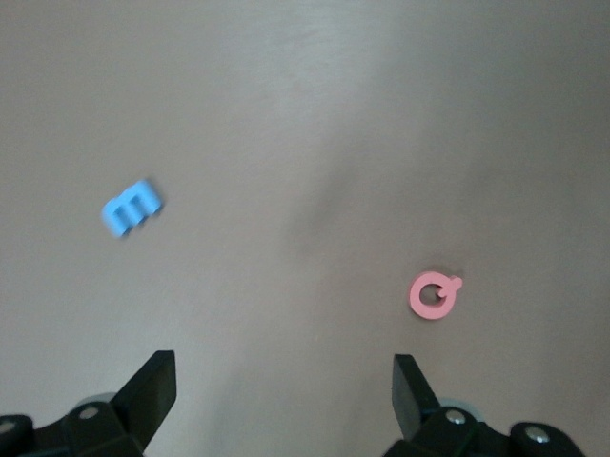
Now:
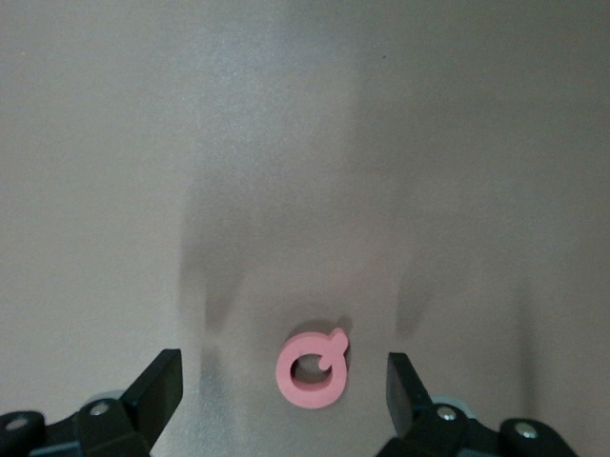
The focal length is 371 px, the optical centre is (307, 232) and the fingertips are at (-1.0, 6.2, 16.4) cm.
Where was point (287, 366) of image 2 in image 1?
[421, 287]
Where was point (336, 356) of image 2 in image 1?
[452, 291]
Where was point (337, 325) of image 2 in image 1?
[456, 273]
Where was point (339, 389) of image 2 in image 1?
[447, 310]
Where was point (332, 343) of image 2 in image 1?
[451, 282]
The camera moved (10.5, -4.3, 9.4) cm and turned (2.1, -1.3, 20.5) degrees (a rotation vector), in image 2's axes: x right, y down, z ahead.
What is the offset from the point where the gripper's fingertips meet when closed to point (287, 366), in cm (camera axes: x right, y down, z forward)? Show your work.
In image 1: (421, 287)
Lens distortion: small
With the camera's turn undone = (421, 287) rotated by (-2.1, 1.3, -20.5) degrees = (445, 256)
Disparity in x = 445 - 287 = 158 px
Pixels from centre = 445 - 307 = 138 px
Depth = (focal length * move right - pixels from centre * move ahead) / disparity = (371 * 10.5 - 138 * 9.4) / 158 = (3895.5 - 1297.2) / 158 = 2598.3 / 158 = 16.4 cm
Right of the camera = (x - centre x) * depth / focal length = (287 - 307) * 16.4 / 371 = -0.9 cm
Down from the camera = (y - centre y) * depth / focal length = (366 - 232) * 16.4 / 371 = 5.9 cm
Offset = (right, down, depth) - fingertips = (-0.9, 5.9, 16.4) - (-1.0, 6.2, 16.4) = (0.1, -0.3, 0.0) cm
Is that point where the fingertips would close? yes
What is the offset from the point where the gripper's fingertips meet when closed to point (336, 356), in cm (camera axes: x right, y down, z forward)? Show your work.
In image 1: (452, 291)
Lens distortion: small
With the camera's turn undone = (452, 291) rotated by (-2.1, 1.3, -20.5) degrees = (476, 248)
Disparity in x = 476 - 336 = 140 px
Pixels from centre = 476 - 307 = 169 px
Depth = (focal length * move right - pixels from centre * move ahead) / disparity = (371 * 10.5 - 169 * 9.4) / 140 = (3895.5 - 1588.6) / 140 = 2306.9 / 140 = 16.5 cm
Right of the camera = (x - centre x) * depth / focal length = (336 - 307) * 16.5 / 371 = 1.3 cm
Down from the camera = (y - centre y) * depth / focal length = (356 - 232) * 16.5 / 371 = 5.5 cm
Offset = (right, down, depth) - fingertips = (1.3, 5.5, 16.5) - (-1.0, 6.2, 16.4) = (2.3, -0.7, 0.1) cm
Is that point where the fingertips would close? maybe
